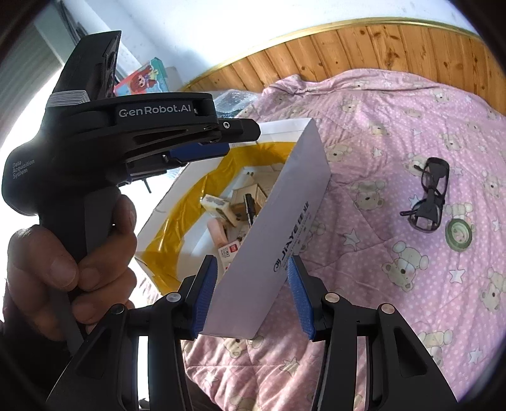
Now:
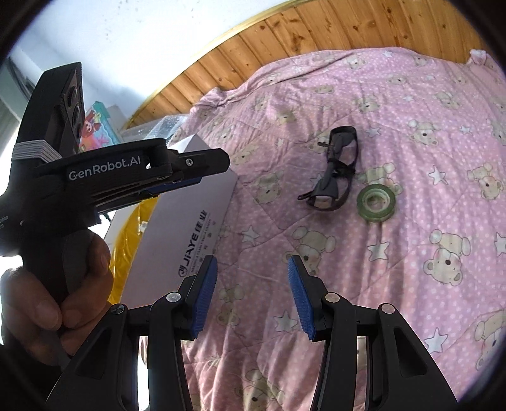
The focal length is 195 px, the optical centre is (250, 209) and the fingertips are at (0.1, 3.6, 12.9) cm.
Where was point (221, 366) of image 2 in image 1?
[304, 372]
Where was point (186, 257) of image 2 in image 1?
[284, 250]
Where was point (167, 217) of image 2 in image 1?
[275, 202]
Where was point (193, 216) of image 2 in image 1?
[299, 206]
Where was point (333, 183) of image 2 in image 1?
[435, 209]
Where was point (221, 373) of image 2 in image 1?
[302, 378]
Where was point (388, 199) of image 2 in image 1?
[467, 234]
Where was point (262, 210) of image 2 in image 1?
[361, 216]
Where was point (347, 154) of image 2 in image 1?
[440, 185]
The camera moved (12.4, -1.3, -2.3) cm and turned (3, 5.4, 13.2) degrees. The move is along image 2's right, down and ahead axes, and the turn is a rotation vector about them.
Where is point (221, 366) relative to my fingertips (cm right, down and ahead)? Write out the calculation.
In image 1: (304, 372)
Lens distortion: too large to triangulate
Depth ≈ 18.1 cm
Right of the camera ≈ -3.6 cm
Down from the camera ≈ 19.6 cm
From the fingertips = (right, down, depth) - fingertips = (-3.6, 19.6, 18.1) - (0.1, 3.6, 12.9) = (-3.7, 16.0, 5.2) cm
Would the fingertips close on that exact spot? no
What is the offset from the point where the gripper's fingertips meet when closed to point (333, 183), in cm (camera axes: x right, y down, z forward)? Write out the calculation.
In image 1: (435, 209)
Lens distortion: too large to triangulate
Depth ≈ 21.9 cm
Right of the camera ≈ 10.0 cm
Down from the camera ≈ -3.0 cm
From the fingertips = (right, down, depth) - fingertips = (10.0, -3.0, 21.9) - (0.1, 3.6, 12.9) = (9.9, -6.6, 9.0) cm
Would the fingertips close on that exact spot? no
